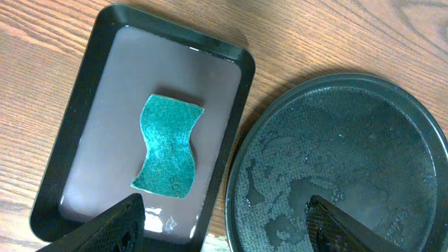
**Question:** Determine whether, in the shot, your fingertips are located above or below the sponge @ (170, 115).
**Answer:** below

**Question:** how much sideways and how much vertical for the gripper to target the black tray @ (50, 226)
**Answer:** 20 cm to the left, then 14 cm down

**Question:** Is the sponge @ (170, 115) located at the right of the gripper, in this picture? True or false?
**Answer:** false

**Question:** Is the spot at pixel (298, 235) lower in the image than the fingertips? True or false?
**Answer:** true

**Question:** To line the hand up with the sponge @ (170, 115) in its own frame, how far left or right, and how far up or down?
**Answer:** 6 cm to the left, then 4 cm down

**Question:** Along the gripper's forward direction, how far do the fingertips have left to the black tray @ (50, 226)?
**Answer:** 11 cm

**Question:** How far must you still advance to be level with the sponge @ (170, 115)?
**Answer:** 18 cm

